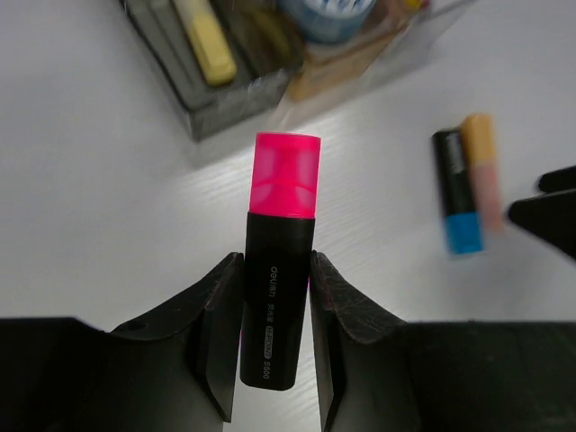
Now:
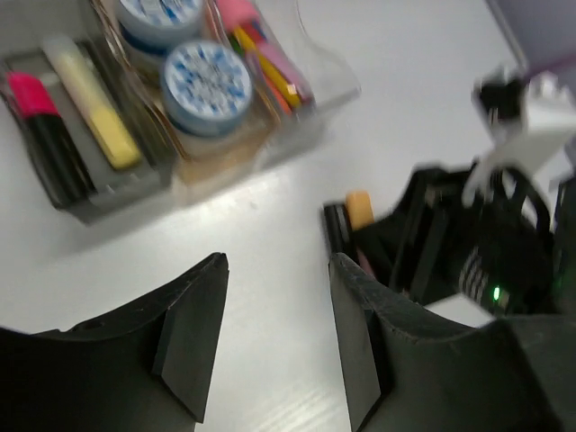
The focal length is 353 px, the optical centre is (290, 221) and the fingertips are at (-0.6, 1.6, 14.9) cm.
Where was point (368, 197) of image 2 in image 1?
[490, 122]
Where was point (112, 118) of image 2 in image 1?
[216, 27]
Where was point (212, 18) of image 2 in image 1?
out of view
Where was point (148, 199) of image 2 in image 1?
[253, 118]
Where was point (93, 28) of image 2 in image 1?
out of view
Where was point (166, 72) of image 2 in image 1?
out of view
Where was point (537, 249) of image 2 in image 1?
out of view
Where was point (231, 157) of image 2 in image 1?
[344, 69]
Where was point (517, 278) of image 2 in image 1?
out of view
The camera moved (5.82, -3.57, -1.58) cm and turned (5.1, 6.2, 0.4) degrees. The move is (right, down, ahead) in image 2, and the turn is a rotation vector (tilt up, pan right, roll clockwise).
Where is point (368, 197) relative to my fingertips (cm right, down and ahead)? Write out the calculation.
Match in image 1: (490, 122)
Lens distortion: small
With the camera's turn undone = (490, 122) rotated by (-5.1, -6.2, -0.4) degrees = (438, 158)
Shift in x = 438 − 368 = 70 px
Pixels from centre = 438 − 290 = 148 px
Depth = (focal length × move right − pixels from centre × move ahead) / shift = (353 × 5.82 − 148 × (-1.58)) / 70 = (2054.46 − (-233.84)) / 70 = 2288.3 / 70 = 32.7 cm
Right of the camera = (x − centre x) × depth / focal length = (368 − 290) × 32.7 / 353 = 7.2 cm
Down from the camera = (y − centre y) × depth / focal length = (197 − 221) × 32.7 / 353 = -2.2 cm
From the fingertips = (right, down, depth) − fingertips = (7.2, -2.2, 32.7) − (-0.6, 1.6, 14.9) = (7.8, -3.8, 17.8) cm
If I closed now, would that point be between the fingertips? no
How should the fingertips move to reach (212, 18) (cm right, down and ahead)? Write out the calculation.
Match in image 1: out of view, so can't triangulate
Depth ≈ 28.7 cm
Right of the camera ≈ -6.4 cm
Down from the camera ≈ -16.7 cm
From the fingertips = (right, down, depth) − fingertips = (-6.4, -16.7, 28.7) − (-0.6, 1.6, 14.9) = (-5.8, -18.3, 13.8) cm
If I closed now, would that point be between the fingertips? no
